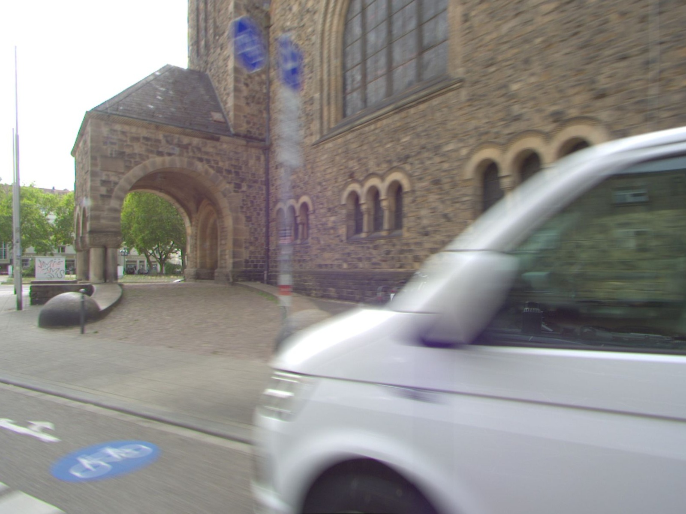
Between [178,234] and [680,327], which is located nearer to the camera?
[680,327]

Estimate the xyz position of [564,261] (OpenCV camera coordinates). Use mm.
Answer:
(709, 14, 1347)

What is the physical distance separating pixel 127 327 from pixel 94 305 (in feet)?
5.06

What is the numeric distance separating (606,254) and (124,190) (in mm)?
17636

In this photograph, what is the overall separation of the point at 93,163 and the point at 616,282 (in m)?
17.8

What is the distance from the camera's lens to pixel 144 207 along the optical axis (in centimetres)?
6255

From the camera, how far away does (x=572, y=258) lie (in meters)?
1.35

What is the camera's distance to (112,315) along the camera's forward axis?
1101cm

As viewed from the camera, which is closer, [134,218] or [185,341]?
[185,341]

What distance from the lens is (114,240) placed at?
15882 millimetres

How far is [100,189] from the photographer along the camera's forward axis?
51.5ft

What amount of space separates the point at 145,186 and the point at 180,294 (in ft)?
31.8

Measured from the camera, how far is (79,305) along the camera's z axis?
1007 centimetres

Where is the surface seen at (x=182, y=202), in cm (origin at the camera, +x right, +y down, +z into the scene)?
(-882, -287, 2319)

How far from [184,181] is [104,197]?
4915mm

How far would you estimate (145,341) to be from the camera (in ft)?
27.1

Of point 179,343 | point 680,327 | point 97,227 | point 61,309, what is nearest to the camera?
point 680,327

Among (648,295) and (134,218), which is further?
(134,218)

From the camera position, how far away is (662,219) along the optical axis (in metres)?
1.25

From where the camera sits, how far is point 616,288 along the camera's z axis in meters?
1.26

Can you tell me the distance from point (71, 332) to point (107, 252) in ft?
25.5

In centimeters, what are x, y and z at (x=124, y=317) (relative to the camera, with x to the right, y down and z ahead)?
(-558, 149, 1078)

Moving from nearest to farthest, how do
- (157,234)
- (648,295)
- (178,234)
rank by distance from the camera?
1. (648,295)
2. (157,234)
3. (178,234)
